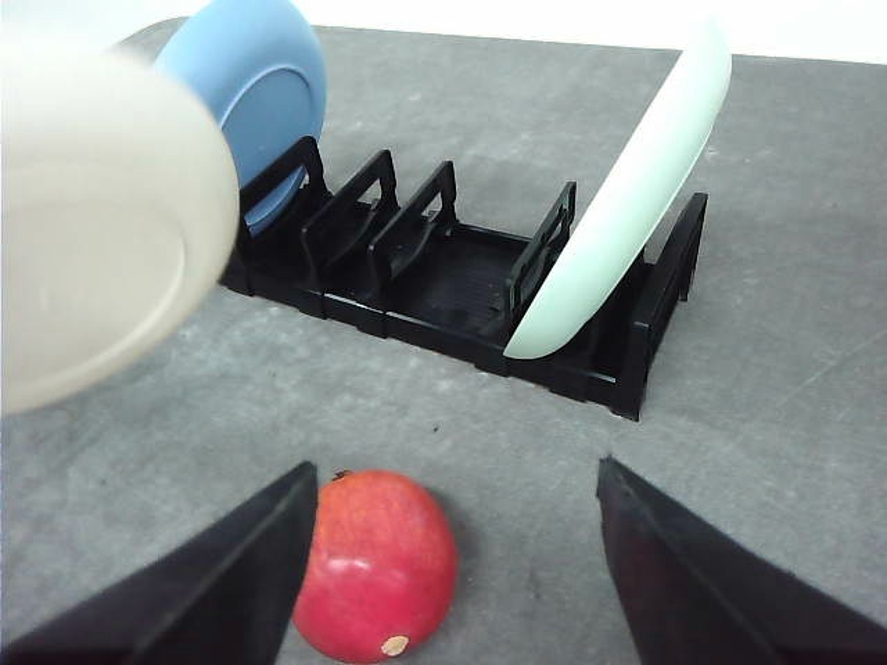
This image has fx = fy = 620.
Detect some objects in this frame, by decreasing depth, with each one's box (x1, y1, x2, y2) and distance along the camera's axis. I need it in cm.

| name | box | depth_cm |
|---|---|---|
| black dish rack | [220, 137, 707, 420] | 45.4 |
| blue plate | [155, 0, 326, 234] | 38.6 |
| white plate | [1, 35, 238, 413] | 25.8 |
| red apple | [292, 470, 457, 664] | 25.2 |
| white plate | [504, 22, 732, 359] | 24.8 |

